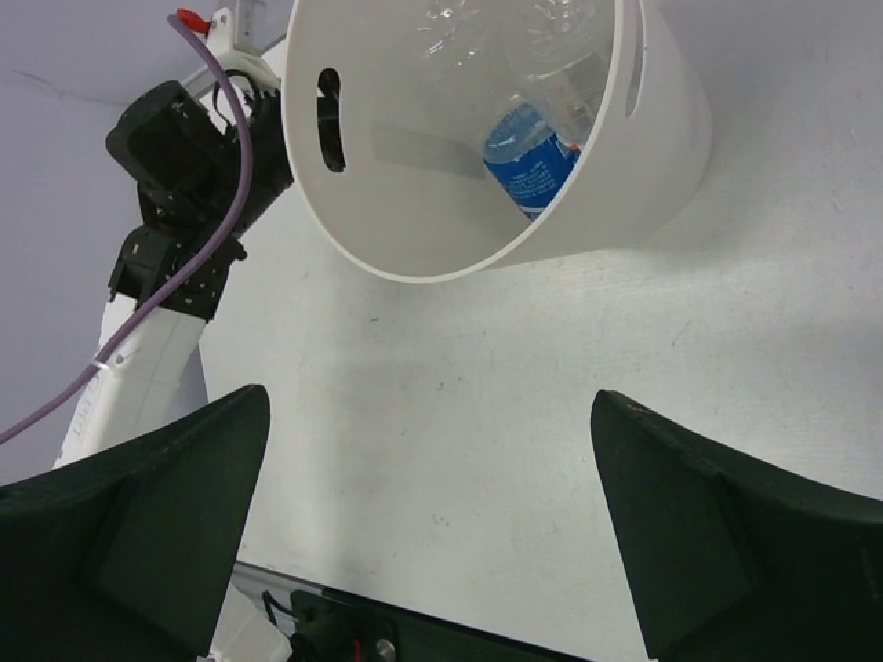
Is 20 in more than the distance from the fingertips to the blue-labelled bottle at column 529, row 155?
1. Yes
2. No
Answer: 1
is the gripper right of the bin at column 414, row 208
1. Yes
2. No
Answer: 1
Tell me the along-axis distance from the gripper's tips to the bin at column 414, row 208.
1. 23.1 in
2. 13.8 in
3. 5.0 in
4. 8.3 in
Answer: 4
